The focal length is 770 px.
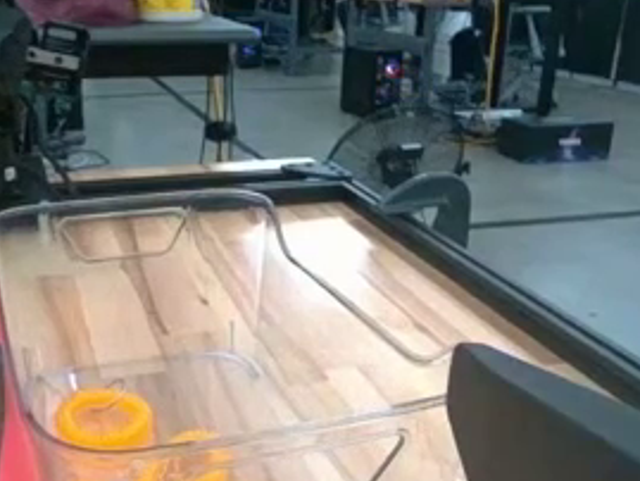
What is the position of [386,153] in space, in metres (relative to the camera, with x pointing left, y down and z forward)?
(-0.241, -0.338, 3.098)

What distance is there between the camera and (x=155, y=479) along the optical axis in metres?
0.24

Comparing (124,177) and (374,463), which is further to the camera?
(124,177)

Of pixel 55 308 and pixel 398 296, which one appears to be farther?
pixel 398 296

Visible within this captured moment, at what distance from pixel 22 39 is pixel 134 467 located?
38.7 cm

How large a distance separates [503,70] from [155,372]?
4563 millimetres

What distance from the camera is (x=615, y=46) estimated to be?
5467 mm

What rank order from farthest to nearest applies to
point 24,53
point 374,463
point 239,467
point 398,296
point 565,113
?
point 565,113
point 398,296
point 24,53
point 374,463
point 239,467

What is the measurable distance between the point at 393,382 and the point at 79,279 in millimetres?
260

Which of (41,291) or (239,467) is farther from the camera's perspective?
(41,291)

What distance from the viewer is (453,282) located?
0.65 m

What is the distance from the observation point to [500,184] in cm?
395.8

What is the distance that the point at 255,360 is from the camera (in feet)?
1.63

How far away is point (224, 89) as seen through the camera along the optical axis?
4.337 feet

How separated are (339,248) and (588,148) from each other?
13.639 feet

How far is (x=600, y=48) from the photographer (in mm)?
5483

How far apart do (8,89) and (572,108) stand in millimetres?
4863

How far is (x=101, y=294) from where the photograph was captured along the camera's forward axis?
1.865 feet

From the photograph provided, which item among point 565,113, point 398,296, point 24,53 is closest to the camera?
point 24,53

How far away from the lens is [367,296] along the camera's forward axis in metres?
0.61

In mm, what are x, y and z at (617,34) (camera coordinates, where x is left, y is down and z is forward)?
(-1875, -1334, 5441)

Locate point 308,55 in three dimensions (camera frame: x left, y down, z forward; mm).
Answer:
(109, -1346, 5694)

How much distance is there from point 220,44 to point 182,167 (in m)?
0.27
